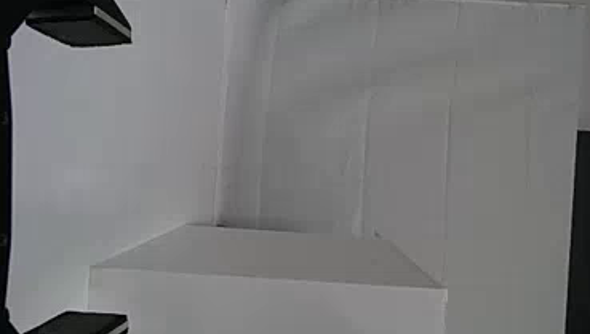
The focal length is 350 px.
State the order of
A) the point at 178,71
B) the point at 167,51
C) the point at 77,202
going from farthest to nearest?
the point at 178,71 > the point at 167,51 > the point at 77,202

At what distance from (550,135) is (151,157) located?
1043 mm

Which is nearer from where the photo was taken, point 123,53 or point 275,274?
point 275,274

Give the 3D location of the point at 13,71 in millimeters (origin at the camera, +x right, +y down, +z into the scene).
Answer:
(-231, -79, 287)

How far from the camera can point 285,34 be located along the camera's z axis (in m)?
0.97

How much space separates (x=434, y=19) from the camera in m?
0.97

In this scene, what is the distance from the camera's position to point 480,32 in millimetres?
973

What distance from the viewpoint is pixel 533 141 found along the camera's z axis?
0.96 metres

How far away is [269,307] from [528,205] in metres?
0.90

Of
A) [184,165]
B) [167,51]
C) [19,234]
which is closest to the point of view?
[19,234]

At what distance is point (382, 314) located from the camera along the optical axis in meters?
0.38

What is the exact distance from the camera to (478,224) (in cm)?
95.3

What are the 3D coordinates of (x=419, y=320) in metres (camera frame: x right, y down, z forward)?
(0.139, 0.171, 0.375)

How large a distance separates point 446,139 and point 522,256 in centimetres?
39.2

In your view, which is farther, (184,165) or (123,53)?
(184,165)

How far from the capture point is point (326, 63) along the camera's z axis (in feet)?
3.19

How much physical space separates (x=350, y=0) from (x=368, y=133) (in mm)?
376

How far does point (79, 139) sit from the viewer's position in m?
0.37

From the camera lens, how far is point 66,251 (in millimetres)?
353

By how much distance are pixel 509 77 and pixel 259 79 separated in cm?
70.4

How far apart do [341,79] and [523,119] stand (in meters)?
0.53

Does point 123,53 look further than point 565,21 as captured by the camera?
No

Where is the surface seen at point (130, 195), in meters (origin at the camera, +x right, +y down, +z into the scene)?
(-0.227, 0.040, 0.476)
